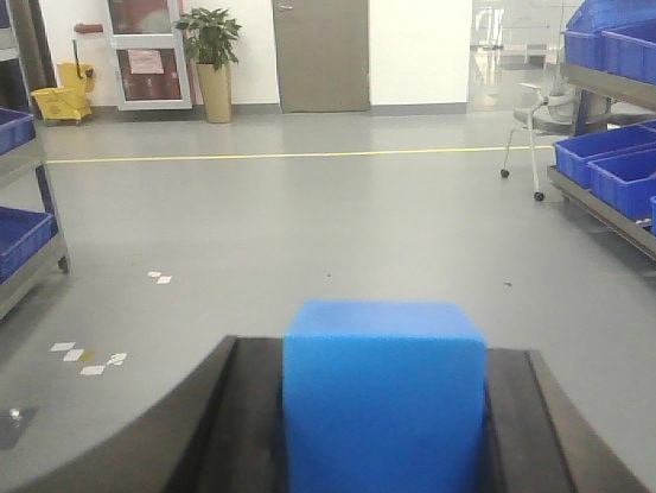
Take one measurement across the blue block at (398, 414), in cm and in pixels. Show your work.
Real span ~ 3.2 cm
Edges: (285, 413), (483, 415)
Apparent span = sqrt((483 - 285)**2 + (415 - 413)**2) = 198 px
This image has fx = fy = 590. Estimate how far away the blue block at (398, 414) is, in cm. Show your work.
Distance = focal length * real span / apparent span = 590 * 3.2 / 198 = 9.5 cm
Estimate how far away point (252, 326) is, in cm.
201.6
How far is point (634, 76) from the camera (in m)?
2.19
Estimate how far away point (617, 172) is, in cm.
252.0
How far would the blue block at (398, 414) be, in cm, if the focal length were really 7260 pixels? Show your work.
Distance = focal length * real span / apparent span = 7260 * 3.2 / 198 = 117.3 cm
